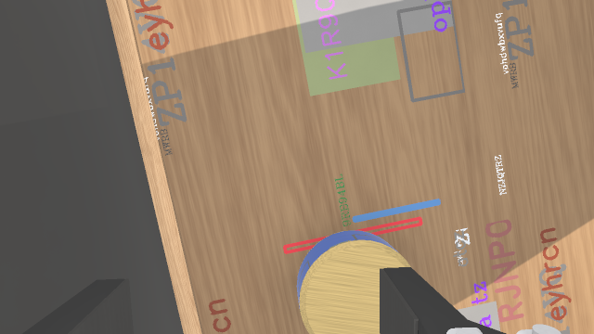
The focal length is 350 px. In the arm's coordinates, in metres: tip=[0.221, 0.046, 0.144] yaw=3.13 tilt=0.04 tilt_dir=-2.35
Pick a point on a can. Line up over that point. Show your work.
Can: pixel (344, 283)
Spot straight below the gripper: (267, 206)
Offset right in the picture ≈ 0.053 m
Offset up in the picture ≈ -0.048 m
Picture right, in the arm's axes = (cos(yaw), sin(yaw)) = (cos(3.13), sin(3.13)) = (-1.000, 0.012)
Picture up, in the arm's axes = (-sin(yaw), cos(yaw)) = (-0.012, -1.000)
Move = offset right · picture right + offset up · picture up = 0.053 · (-1.000, 0.012) + (-0.048) · (-0.012, -1.000) = (-0.052, 0.049) m
New position = tip + move = (0.221, 0.046) + (-0.052, 0.049) = (0.169, 0.095) m
Distance to move = √((-0.052)² + 0.049²) = 0.071 m
Lined up before moving (within 0.02 m)? 0.071 ≥ 0.02, so no
